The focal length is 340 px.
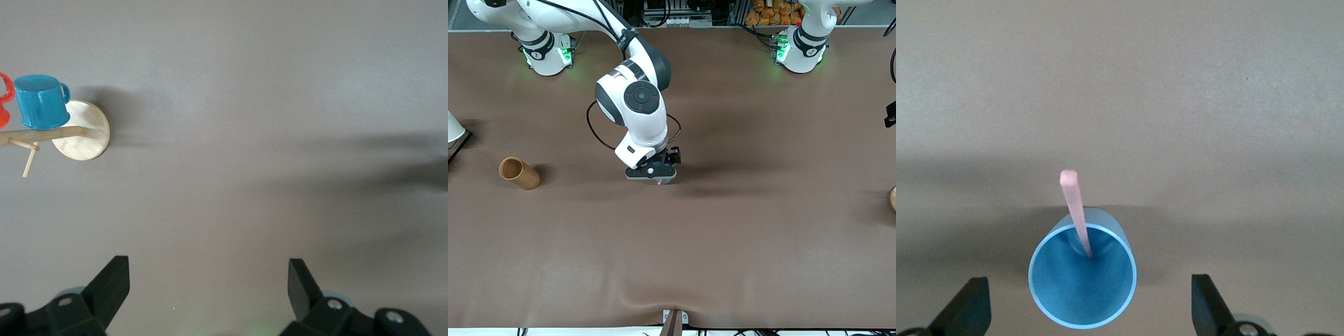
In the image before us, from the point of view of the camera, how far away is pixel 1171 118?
1.103 feet

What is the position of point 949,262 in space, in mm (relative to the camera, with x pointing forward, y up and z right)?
(352, -97, -176)

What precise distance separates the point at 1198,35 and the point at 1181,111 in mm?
74

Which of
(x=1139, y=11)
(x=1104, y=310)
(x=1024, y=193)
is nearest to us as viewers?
(x=1104, y=310)

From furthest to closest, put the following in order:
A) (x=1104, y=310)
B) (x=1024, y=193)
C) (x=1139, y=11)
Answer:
(x=1024, y=193), (x=1139, y=11), (x=1104, y=310)

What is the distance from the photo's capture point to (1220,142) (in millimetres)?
340

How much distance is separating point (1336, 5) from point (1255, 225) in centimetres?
22.8

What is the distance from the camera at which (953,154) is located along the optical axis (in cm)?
33.8

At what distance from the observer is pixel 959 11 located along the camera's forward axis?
31.9 centimetres

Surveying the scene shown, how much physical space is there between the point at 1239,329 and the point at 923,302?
36.0cm

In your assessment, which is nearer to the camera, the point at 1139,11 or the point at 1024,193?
the point at 1139,11

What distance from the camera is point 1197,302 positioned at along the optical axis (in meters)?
0.139

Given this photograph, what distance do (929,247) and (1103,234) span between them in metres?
0.179

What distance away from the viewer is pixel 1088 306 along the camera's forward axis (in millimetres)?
280

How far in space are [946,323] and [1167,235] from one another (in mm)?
261

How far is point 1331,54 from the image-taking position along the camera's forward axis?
331mm

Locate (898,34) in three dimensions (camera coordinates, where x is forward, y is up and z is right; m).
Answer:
(0.321, 0.130, -0.214)

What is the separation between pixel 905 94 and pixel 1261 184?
0.364 meters

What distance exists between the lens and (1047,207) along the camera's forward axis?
0.346m

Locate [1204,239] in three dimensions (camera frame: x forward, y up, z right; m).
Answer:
(0.353, -0.072, 0.086)

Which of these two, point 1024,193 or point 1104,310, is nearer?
point 1104,310

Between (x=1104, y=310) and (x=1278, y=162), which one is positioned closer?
(x=1104, y=310)

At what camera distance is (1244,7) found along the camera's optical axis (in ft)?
1.063
